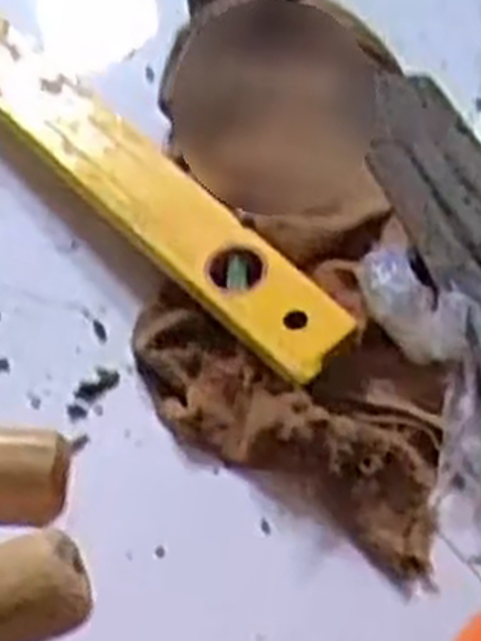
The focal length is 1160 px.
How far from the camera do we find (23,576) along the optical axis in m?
0.360

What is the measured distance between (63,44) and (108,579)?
24.03 inches

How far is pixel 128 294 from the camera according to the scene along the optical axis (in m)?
0.677

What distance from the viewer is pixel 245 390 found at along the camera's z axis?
0.628m

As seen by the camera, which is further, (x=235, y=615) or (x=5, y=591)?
(x=235, y=615)

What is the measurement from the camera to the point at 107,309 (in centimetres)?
67.5

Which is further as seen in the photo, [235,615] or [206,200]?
[206,200]

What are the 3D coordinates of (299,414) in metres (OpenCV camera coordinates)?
(0.030, 0.048, 0.599)

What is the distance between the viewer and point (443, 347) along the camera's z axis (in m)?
0.644

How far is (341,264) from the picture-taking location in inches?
25.54

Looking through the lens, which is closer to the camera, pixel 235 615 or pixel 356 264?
pixel 235 615

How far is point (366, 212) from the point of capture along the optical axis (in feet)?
2.222

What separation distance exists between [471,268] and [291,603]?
8.97 inches

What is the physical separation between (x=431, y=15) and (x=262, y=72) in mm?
223

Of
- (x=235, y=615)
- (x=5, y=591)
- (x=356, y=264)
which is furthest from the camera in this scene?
(x=356, y=264)

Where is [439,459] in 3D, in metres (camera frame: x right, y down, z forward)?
(0.106, 0.074, 0.620)

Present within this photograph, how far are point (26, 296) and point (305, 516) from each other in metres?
0.210

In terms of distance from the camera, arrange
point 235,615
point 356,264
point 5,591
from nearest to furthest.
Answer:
1. point 5,591
2. point 235,615
3. point 356,264

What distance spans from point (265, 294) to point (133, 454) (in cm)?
11.1

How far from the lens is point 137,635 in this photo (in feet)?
1.870

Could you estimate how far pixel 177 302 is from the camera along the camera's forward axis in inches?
25.73

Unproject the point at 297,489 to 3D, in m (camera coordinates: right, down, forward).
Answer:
(0.030, 0.087, 0.603)

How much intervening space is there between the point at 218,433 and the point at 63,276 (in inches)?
5.52
